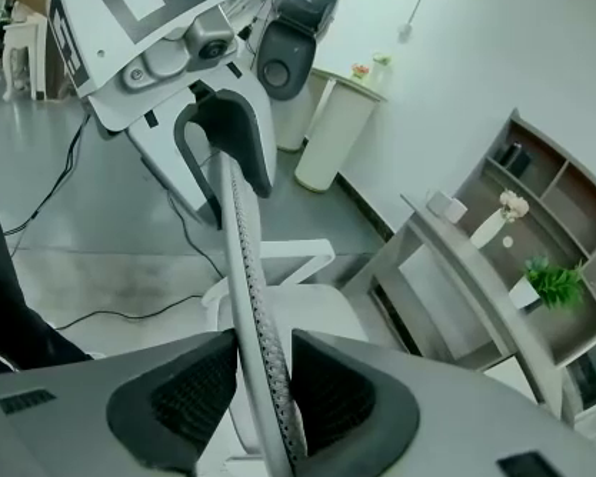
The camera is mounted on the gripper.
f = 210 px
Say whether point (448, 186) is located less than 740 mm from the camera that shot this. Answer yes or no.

no

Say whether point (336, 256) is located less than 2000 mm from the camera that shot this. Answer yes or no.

yes

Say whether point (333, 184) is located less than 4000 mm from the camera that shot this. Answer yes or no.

yes

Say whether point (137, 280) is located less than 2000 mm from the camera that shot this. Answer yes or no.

yes

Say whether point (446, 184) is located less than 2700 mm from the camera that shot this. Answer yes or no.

yes

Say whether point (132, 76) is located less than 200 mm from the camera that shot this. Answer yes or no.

yes

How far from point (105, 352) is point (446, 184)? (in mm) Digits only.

1861

